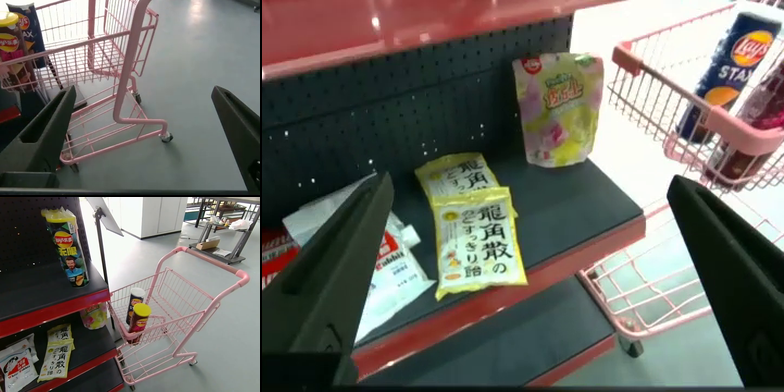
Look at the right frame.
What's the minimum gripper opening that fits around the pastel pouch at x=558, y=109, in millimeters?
152 mm
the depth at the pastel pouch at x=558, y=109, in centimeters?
63.6 cm
